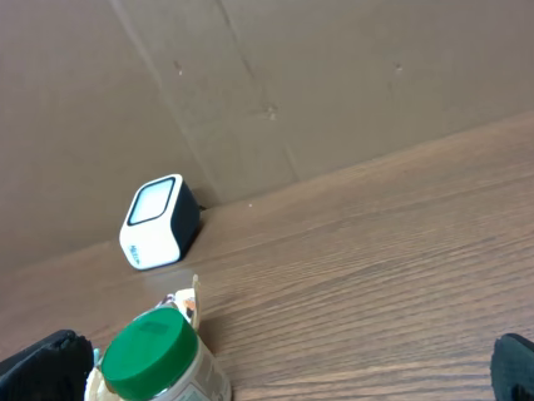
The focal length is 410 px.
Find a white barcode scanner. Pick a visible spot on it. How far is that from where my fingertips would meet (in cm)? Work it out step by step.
Where the fingertips would meet: pixel (297, 353), depth ≈ 9.5 cm
White barcode scanner: pixel (161, 223), depth ≈ 56.0 cm
Ahead = object depth - fingertip depth = 56.0 - 9.5 = 46.5 cm
Right of the fingertips ≈ -18.9 cm
Down from the fingertips ≈ -0.7 cm
Distance = √(ahead² + right² + down²) = √(46.5² + (-18.9)² + (-0.7)²) = 50.2 cm
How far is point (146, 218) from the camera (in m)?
0.58
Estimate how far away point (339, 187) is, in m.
0.58
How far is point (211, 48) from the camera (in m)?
0.57
